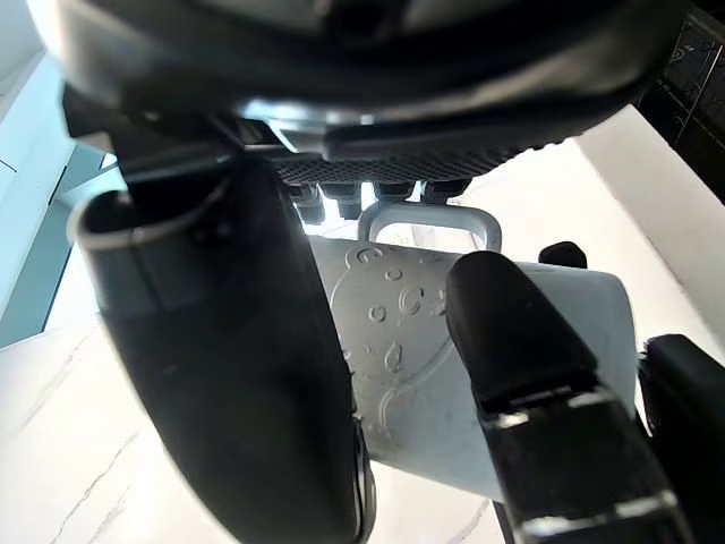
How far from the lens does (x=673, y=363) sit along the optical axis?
0.107 metres

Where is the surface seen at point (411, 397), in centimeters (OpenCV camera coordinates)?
(1.1, 2.9, 8.5)

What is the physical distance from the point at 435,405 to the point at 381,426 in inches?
0.57

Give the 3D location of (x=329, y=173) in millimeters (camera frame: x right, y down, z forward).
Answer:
(-10, -27, 89)

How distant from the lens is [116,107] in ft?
0.160

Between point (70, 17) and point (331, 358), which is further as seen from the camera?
point (331, 358)

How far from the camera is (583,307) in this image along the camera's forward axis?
0.283 ft

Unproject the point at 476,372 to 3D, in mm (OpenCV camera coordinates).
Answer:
(21, 18, 66)

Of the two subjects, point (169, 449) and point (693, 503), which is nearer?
point (169, 449)

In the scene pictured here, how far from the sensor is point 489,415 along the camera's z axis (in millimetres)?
62

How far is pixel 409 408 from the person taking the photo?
8.5 centimetres

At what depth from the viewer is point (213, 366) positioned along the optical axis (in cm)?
5.3

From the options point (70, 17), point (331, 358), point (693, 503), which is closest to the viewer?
point (70, 17)

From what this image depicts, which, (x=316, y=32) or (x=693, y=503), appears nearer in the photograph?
(x=316, y=32)

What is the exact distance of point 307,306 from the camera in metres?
0.062

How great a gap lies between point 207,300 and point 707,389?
134mm

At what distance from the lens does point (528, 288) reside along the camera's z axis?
0.246 feet

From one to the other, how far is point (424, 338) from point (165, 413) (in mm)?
60

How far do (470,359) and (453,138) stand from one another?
0.042 m

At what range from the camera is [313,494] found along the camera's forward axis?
0.065 metres

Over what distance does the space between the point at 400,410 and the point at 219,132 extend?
2.80 inches

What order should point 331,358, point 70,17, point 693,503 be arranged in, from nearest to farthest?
point 70,17, point 331,358, point 693,503

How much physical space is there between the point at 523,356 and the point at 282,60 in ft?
0.204
